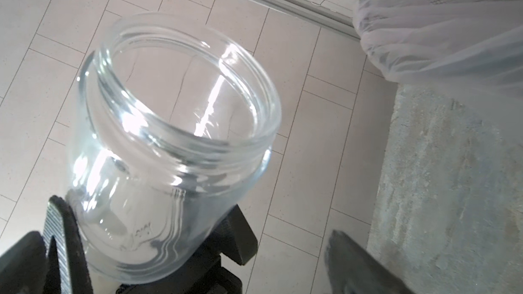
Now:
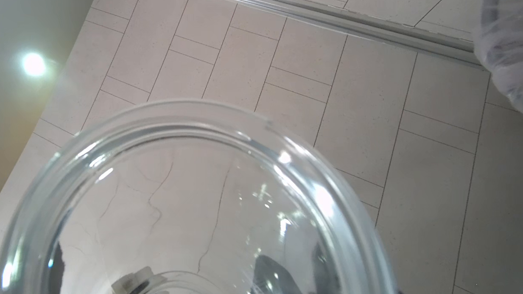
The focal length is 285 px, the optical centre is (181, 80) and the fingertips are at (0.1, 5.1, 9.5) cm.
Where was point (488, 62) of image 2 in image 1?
[359, 30]
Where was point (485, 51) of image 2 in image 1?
[359, 21]
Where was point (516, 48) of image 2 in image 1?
[377, 19]
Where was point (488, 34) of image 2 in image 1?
[362, 8]
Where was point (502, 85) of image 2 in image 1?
[365, 46]
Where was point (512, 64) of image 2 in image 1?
[372, 31]
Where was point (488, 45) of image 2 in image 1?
[361, 17]
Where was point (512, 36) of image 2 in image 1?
[375, 11]
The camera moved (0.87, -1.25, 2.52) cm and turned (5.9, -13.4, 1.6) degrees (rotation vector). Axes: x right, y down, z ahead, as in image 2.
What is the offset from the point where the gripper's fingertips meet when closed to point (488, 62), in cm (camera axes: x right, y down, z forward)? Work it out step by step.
Same point in image 1: (359, 30)
Lens distortion: small
With the camera's turn undone = (359, 30) rotated by (-5.9, 13.4, -1.6) degrees = (464, 46)
Parallax in x = 464 - 488 = -24 px
Pixels from centre = 464 - 181 = 283 px
Depth = (focal length · move right - pixels from centre · move ahead) / parallax = (285 · 0.87 - 283 · 2.52) / (-24) = (247.95 - 713.16) / (-24) = -465.21 / (-24) = 19.4 cm
Right of the camera = (x - centre x) · depth / focal length = (488 - 181) · 19.4 / 285 = 20.9 cm
Down from the camera = (y - centre y) · depth / focal length = (62 - 80) · 19.4 / 285 = -1.2 cm
From the fingertips = (right, down, depth) - fingertips = (20.9, -1.2, 19.4) - (0.1, 5.1, 9.5) = (20.8, -6.3, 9.9) cm
Between the fingers? no
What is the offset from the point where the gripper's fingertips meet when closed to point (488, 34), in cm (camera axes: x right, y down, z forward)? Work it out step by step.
Same point in image 1: (362, 8)
Lens distortion: small
With the camera's turn undone = (362, 8) rotated by (-5.9, 13.4, -1.6) degrees = (465, 20)
Parallax in x = 465 - 488 = -23 px
Pixels from centre = 465 - 181 = 284 px
Depth = (focal length · move right - pixels from centre · move ahead) / parallax = (285 · 0.87 - 284 · 2.52) / (-23) = (247.95 - 715.68) / (-23) = -467.73 / (-23) = 20.3 cm
Right of the camera ≈ 21.9 cm
Down from the camera ≈ -3.1 cm
From the fingertips = (right, down, depth) - fingertips = (21.9, -3.1, 20.3) - (0.1, 5.1, 9.5) = (21.8, -8.2, 10.8) cm
Between the fingers? no
